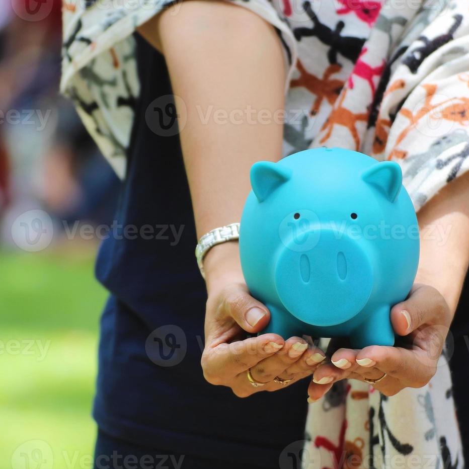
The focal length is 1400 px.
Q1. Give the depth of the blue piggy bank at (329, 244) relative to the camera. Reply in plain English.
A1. The depth of the blue piggy bank at (329, 244) is 86.3 centimetres.

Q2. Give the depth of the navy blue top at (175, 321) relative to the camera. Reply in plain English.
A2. The depth of the navy blue top at (175, 321) is 110.7 centimetres.

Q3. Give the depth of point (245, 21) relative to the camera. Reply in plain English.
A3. The depth of point (245, 21) is 100.5 centimetres.

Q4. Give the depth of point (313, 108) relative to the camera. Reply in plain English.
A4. The depth of point (313, 108) is 107.3 centimetres.

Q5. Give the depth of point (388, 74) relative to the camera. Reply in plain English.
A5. The depth of point (388, 74) is 103.8 centimetres.

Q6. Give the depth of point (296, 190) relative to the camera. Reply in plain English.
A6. The depth of point (296, 190) is 88.6 centimetres.

